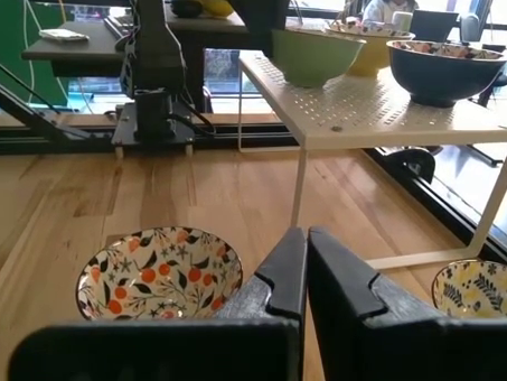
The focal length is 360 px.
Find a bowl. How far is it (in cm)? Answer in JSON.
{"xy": [163, 273], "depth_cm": 32.5}
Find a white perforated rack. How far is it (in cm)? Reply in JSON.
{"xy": [355, 113], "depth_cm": 34.2}
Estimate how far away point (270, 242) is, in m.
0.41
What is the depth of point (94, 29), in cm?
120.1
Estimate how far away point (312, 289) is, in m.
0.09
